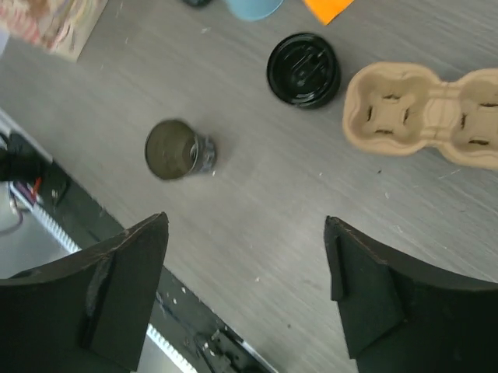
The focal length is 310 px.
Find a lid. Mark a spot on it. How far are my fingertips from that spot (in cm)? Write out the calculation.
Where the fingertips would meet: pixel (244, 223), depth ≈ 14.9 cm
Lid: pixel (303, 73), depth ≈ 39.3 cm
Forward = object depth − fingertip depth = 39.3 − 14.9 = 24.4 cm
Right of the fingertips ≈ 7.2 cm
Down from the fingertips ≈ -16.4 cm
Straight-line distance = √(forward² + right² + down²) = √(24.4² + 7.2² + (-16.4)²) = 30.3 cm
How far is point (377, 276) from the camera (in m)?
0.086
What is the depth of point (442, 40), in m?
0.396
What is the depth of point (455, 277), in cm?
7.5
